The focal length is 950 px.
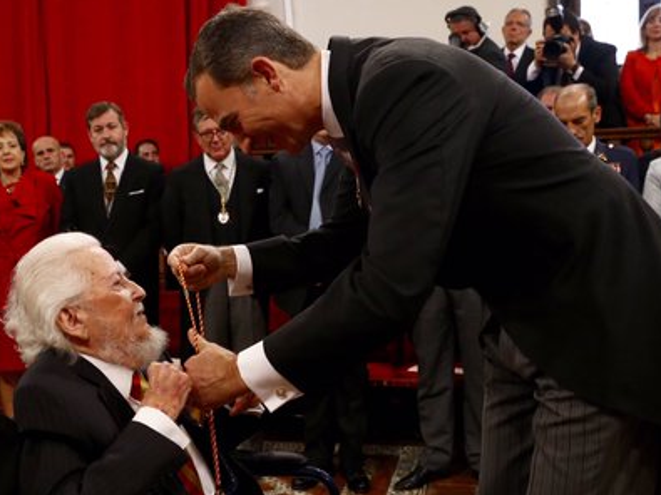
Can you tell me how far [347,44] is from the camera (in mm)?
1581

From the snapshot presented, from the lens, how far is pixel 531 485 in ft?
5.31

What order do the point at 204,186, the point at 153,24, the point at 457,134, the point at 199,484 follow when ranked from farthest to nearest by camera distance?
the point at 153,24
the point at 204,186
the point at 199,484
the point at 457,134

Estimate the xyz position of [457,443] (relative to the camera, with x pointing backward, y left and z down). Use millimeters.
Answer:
(-4588, -608, 943)

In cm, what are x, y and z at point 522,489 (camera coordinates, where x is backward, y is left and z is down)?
(-179, -36, 45)

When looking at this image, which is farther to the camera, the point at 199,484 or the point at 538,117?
the point at 199,484

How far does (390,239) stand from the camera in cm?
139

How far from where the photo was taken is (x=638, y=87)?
19.2ft

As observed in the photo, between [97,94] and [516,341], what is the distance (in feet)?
20.2

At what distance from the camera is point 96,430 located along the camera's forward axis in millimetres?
1667

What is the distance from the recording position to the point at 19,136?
4644mm

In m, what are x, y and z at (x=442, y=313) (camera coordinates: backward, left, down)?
(-4.05, -0.47, 0.28)

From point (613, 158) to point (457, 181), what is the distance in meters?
2.99

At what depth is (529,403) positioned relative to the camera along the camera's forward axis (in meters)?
1.73

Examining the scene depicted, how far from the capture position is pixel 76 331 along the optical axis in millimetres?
1853

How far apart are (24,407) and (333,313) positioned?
0.60 metres

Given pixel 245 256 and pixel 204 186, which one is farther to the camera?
pixel 204 186

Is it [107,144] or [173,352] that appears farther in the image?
[173,352]

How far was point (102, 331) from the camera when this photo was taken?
1871mm

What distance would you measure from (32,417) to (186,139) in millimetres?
5588

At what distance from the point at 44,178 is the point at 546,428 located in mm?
3692

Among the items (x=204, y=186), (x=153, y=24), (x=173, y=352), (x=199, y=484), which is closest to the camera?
(x=199, y=484)

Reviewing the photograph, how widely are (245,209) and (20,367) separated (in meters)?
1.26
